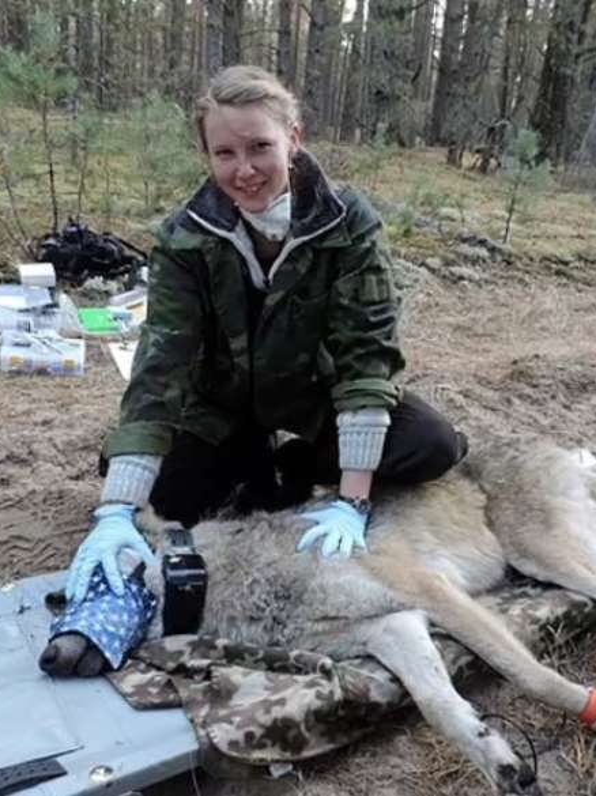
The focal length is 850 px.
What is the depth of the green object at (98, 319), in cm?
625.8
